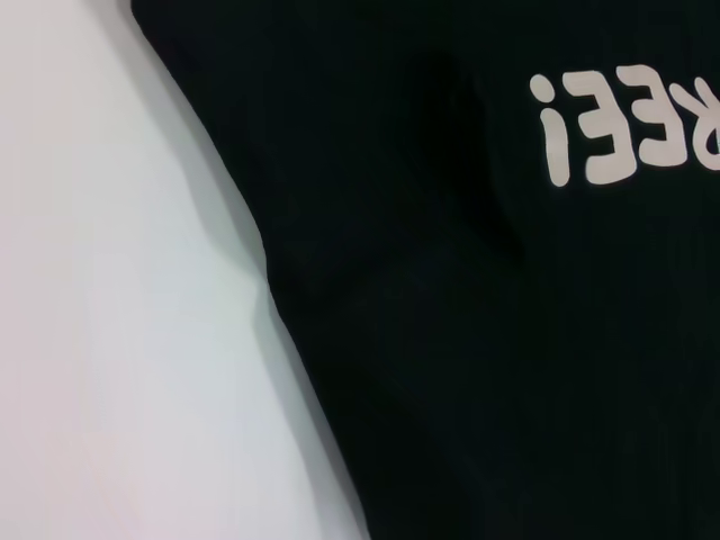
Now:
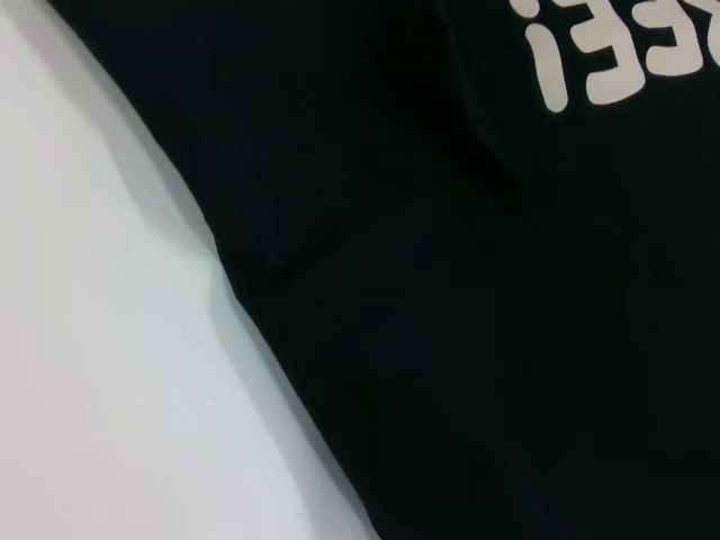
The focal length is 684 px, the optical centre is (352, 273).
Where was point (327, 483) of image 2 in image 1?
[336, 483]
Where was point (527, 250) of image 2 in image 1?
[523, 302]
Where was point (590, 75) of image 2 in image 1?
[590, 158]
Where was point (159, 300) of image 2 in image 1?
[213, 309]
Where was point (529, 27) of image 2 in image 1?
[544, 111]
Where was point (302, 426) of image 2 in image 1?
[320, 432]
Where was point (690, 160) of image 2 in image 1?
[667, 241]
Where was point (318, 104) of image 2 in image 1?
[363, 156]
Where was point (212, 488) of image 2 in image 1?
[241, 476]
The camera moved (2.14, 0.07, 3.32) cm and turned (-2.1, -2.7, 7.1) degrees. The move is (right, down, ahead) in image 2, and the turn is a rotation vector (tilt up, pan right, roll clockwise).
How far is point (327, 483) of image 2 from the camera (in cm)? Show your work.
Match in image 1: (336, 483)
Lens distortion: small
Without the rotation = (336, 483) rotated by (2.1, 2.7, -7.1) degrees = (392, 454)
Parallax in x = 392 - 327 = 65 px
Pixels from centre = 392 - 352 = 40 px
Depth = (focal length * move right - pixels from centre * move ahead) / parallax = (684 * 2.14 - 40 * 3.32) / 65 = (1463.76 - 132.8) / 65 = 1330.96 / 65 = 20.5 cm
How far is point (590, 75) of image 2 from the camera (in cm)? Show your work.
Match in image 1: (590, 158)
Lens distortion: small
Without the rotation = (590, 158) rotated by (2.1, 2.7, -7.1) degrees = (611, 98)
Parallax in y = 98 - 75 = 23 px
Pixels from centre = 98 - 273 = -175 px
Depth = (focal length * move down - pixels from centre * move ahead) / parallax = (684 * 0.07 - (-175) * 3.32) / 23 = (47.88 - (-581)) / 23 = 628.88 / 23 = 27.3 cm
